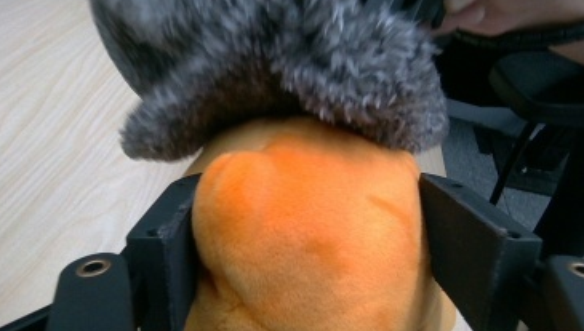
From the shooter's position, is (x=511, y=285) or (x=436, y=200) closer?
(x=511, y=285)

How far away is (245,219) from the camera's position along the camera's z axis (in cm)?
7.3

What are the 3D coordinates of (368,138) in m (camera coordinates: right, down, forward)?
(0.019, -0.007, 0.087)

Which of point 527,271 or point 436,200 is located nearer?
point 527,271

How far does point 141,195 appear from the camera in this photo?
9.45 inches

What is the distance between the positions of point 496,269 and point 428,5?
93mm

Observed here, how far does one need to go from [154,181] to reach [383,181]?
0.207m

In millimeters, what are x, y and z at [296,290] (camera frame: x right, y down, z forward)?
(1, 25, 70)

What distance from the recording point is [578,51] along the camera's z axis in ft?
0.872

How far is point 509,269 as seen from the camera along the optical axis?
0.212ft

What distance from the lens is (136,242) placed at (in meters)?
0.067

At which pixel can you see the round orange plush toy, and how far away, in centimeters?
(308,247), 7.1 centimeters

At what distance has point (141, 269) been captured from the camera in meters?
0.068

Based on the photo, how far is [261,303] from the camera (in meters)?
0.070

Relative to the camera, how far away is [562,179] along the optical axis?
1.334 ft

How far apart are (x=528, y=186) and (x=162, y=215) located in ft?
4.783

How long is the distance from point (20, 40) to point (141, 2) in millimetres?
398
